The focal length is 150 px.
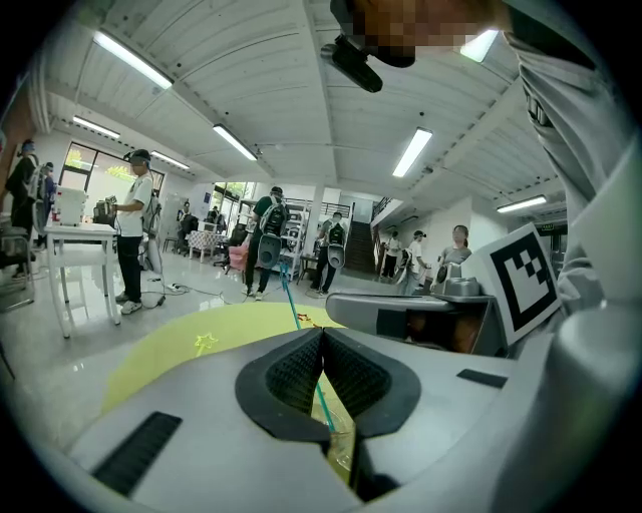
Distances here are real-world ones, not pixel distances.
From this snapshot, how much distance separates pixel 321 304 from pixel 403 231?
4262 mm

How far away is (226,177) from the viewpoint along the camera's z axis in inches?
172.54

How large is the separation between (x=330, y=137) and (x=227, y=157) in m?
3.01

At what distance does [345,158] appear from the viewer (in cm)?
306.4

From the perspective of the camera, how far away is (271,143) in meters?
2.83

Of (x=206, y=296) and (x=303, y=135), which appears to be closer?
(x=206, y=296)

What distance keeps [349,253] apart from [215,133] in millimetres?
4814

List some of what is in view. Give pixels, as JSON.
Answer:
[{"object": "teal stick", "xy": [290, 298]}, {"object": "white table", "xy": [81, 235]}]

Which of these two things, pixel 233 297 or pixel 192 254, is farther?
pixel 192 254

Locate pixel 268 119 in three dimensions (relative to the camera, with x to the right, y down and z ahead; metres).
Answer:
(-0.923, -2.384, 2.073)

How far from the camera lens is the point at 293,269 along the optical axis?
3.83 meters

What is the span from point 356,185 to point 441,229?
2.87 metres

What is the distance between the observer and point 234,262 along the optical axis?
2.94m

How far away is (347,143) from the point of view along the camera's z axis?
2.52 meters

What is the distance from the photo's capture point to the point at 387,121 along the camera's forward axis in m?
1.74

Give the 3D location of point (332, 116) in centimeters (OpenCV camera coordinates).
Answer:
(18.6, -216.9, 189.3)

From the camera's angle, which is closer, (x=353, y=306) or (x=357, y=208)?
(x=353, y=306)

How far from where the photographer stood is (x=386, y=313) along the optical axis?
4.75 inches
